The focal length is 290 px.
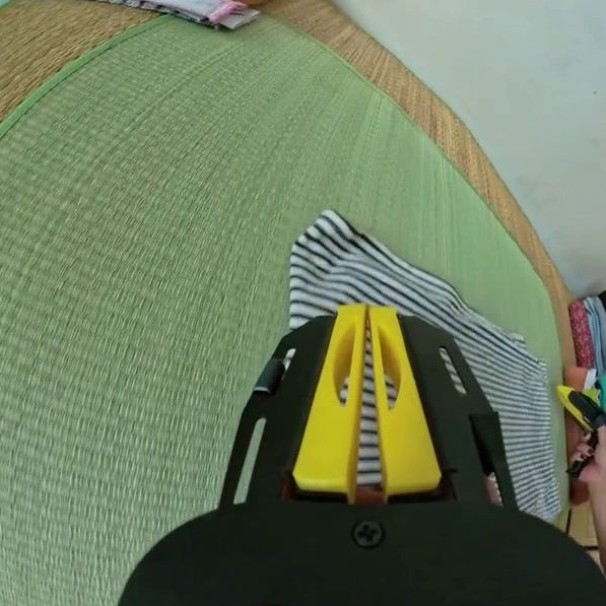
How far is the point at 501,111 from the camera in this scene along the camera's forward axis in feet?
2.718

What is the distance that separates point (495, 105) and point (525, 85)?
15.5cm

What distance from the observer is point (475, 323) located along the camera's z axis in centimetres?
45.2

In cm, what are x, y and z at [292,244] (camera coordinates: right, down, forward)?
(-1.3, -6.9, 33.4)

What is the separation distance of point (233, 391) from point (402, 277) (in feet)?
0.865

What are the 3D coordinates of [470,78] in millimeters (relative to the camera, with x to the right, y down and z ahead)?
(586, -893, 775)

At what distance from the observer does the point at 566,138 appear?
30.21 inches

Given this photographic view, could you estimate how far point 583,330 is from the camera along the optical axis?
109.1 centimetres

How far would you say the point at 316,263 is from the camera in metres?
0.317

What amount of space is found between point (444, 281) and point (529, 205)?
1.297m

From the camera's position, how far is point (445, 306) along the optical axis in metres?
0.410

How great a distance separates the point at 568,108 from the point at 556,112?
0.061 m

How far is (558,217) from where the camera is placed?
44.15 inches

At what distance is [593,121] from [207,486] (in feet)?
5.385

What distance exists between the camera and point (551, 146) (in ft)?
2.758

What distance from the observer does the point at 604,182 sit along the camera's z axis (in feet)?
2.674

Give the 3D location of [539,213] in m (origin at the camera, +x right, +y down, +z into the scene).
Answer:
(1.265, -0.524, 1.162)
